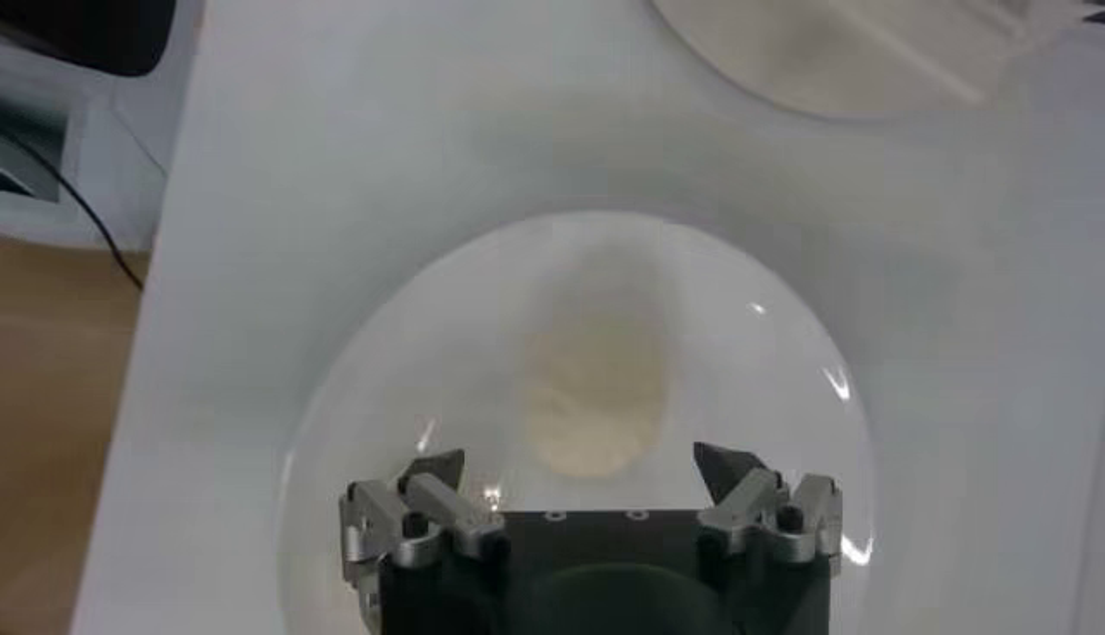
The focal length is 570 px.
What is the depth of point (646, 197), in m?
0.31
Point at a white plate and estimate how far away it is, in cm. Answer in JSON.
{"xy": [719, 354], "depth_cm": 30.7}
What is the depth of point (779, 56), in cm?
30.7
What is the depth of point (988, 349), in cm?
36.2
